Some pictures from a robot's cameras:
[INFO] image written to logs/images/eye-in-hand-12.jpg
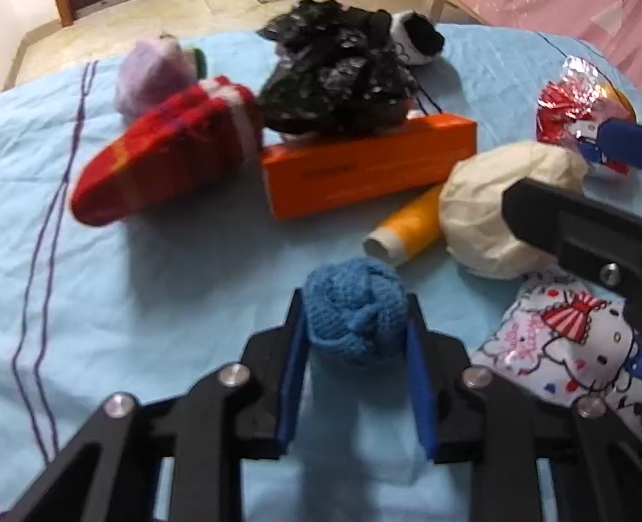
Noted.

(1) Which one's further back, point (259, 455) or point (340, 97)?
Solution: In this photo, of point (259, 455) and point (340, 97), the more distant one is point (340, 97).
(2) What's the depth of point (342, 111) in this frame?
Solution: The estimated depth of point (342, 111) from the camera is 0.126 meters.
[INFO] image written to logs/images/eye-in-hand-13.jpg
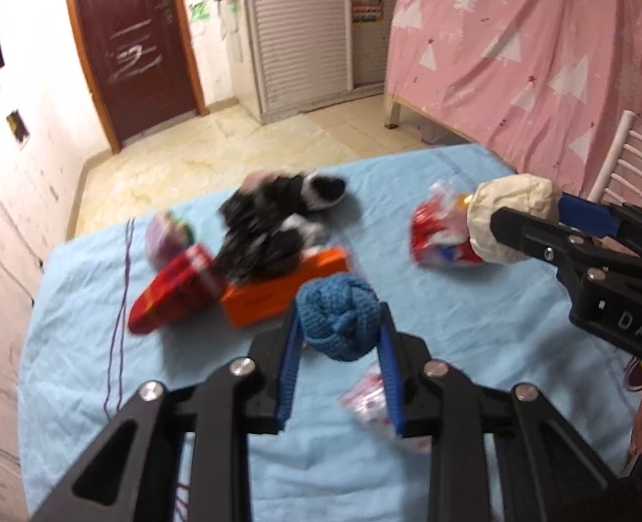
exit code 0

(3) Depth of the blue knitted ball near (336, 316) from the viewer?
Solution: The camera depth at the blue knitted ball near (336, 316) is 0.104 meters.
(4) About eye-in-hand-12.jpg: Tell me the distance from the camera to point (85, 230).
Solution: The image puts point (85, 230) at a depth of 0.147 meters.
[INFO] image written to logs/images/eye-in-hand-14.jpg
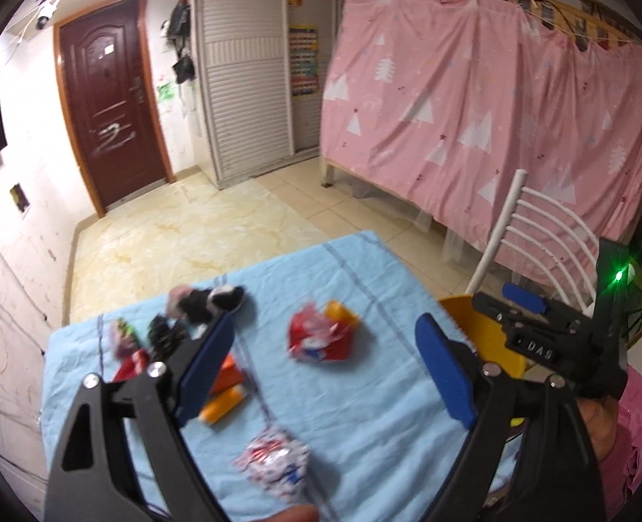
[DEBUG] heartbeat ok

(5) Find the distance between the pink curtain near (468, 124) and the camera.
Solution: As far as I can tell, the pink curtain near (468, 124) is 1.015 meters from the camera.
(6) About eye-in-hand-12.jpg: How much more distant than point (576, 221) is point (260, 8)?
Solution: Measured from the camera, point (260, 8) sits behind point (576, 221) by 1.590 meters.
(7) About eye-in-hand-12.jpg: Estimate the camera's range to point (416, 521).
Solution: The estimated depth of point (416, 521) from the camera is 0.100 meters.
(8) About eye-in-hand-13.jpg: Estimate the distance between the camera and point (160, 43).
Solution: The image puts point (160, 43) at a depth of 1.638 meters.
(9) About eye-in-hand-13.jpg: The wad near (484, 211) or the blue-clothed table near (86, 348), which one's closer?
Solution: Of the blue-clothed table near (86, 348) and the wad near (484, 211), the shallower in depth is the wad.
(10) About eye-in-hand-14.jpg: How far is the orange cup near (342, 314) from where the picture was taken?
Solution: Measured from the camera, the orange cup near (342, 314) is 0.263 meters away.
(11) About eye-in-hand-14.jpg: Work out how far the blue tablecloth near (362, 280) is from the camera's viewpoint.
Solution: Looking through the camera, the blue tablecloth near (362, 280) is about 0.336 meters away.
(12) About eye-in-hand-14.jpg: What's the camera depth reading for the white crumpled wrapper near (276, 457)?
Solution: As far as I can tell, the white crumpled wrapper near (276, 457) is 0.159 meters from the camera.
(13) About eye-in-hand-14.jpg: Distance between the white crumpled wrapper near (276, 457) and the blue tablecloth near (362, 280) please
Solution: A string stretched from the white crumpled wrapper near (276, 457) to the blue tablecloth near (362, 280) would measure 0.237 meters.
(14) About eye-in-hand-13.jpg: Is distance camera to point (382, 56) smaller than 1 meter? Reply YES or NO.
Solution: NO.
